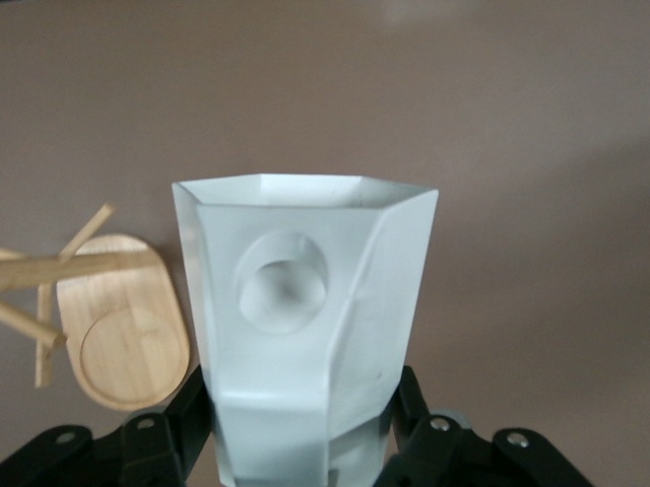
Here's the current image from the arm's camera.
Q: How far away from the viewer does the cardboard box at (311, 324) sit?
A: No cardboard box in this image.
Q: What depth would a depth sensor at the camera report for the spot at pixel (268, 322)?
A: 0.100 metres.
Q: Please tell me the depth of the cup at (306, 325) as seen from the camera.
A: 0.100 metres.
